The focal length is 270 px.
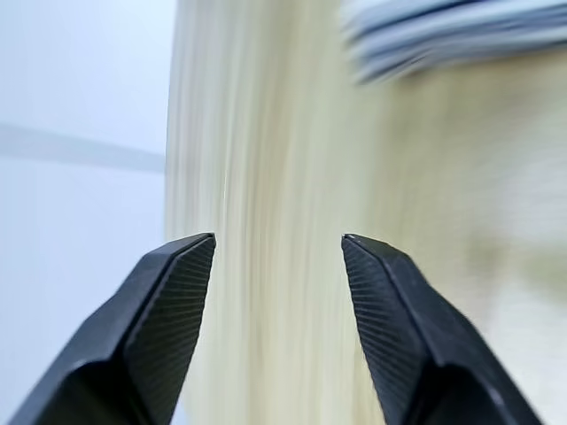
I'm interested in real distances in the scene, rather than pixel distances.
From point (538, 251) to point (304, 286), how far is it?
0.146m

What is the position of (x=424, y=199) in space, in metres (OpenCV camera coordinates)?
(0.066, -0.013, 0.128)

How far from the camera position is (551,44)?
8.8cm

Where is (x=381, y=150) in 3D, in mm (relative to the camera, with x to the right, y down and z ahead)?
(54, -44, 152)

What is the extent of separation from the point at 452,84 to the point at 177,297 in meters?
0.139

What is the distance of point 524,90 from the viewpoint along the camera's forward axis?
0.317 ft

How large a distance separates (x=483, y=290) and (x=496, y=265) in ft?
0.038

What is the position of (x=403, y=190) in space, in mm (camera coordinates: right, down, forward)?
(61, -19, 139)

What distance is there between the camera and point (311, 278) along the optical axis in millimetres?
205

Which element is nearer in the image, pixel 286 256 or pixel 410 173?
pixel 410 173

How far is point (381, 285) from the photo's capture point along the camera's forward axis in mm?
67

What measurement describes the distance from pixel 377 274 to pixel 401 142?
99 mm

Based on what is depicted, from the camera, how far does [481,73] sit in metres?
0.109

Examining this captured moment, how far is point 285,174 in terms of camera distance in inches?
9.56

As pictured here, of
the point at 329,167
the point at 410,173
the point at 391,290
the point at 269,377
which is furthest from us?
the point at 269,377

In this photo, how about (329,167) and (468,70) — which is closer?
(468,70)

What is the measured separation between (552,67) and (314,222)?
0.144 meters

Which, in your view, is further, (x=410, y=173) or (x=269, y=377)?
(x=269, y=377)

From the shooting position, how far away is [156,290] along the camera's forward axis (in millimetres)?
62

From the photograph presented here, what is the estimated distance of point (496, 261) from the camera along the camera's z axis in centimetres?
10.3

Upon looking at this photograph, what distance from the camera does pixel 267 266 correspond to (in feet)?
0.880

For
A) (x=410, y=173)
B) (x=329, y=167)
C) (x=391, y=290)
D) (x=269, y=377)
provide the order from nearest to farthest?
(x=391, y=290) < (x=410, y=173) < (x=329, y=167) < (x=269, y=377)
